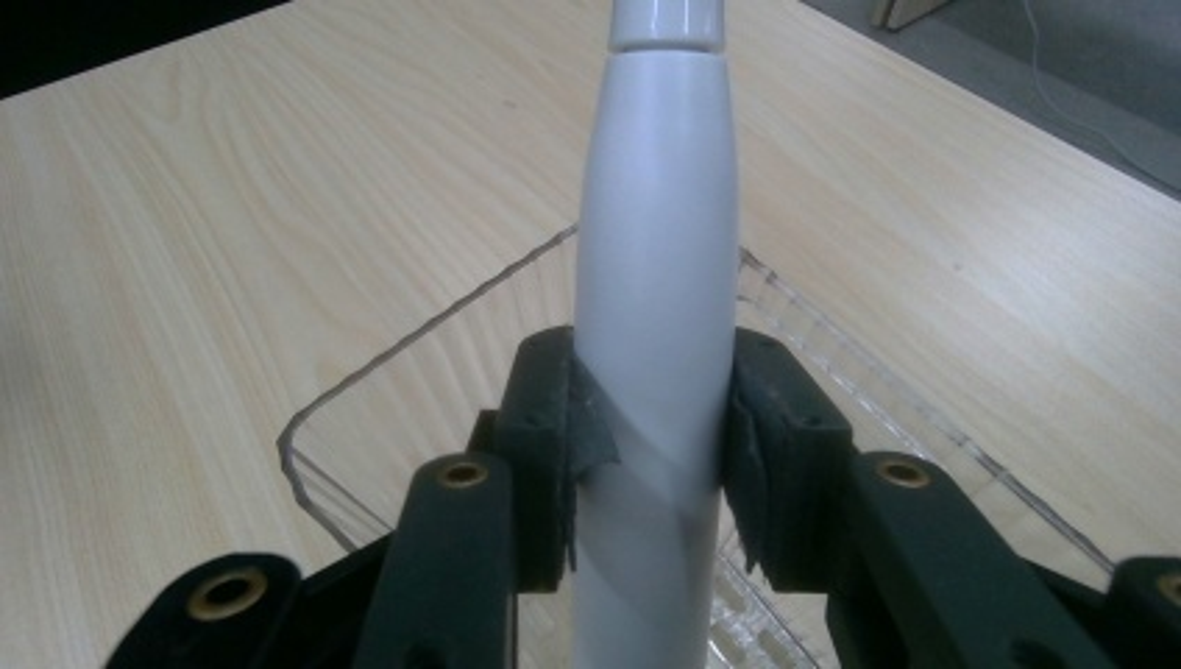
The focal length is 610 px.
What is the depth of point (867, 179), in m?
0.292
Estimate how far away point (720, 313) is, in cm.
8.7
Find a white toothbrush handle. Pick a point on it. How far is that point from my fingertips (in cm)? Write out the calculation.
Where the fingertips would meet: pixel (637, 369), depth ≈ 11.2 cm
White toothbrush handle: pixel (655, 310), depth ≈ 8.4 cm
Forward = object depth − fingertip depth = 8.4 − 11.2 = -2.8 cm
Right of the fingertips ≈ 0.0 cm
Down from the fingertips ≈ -1.0 cm
Total distance = √(forward² + right² + down²) = √((-2.8)² + 0.0² + (-1.0)²) = 3.0 cm
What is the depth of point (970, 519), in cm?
6.1
